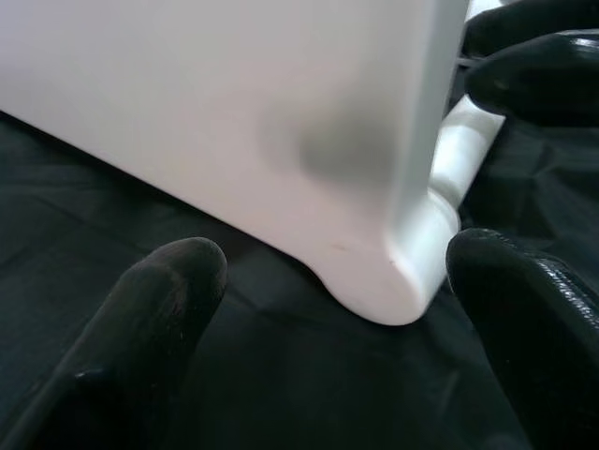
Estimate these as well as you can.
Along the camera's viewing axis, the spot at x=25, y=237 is 0.205 metres out.
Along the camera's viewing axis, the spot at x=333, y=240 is 0.148 metres out.
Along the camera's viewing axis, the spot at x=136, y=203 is 0.220 metres out.
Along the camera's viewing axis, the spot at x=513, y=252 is 0.076 metres out.
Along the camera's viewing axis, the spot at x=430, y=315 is 0.159 metres out.
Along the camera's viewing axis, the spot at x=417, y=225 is 0.145 metres out.
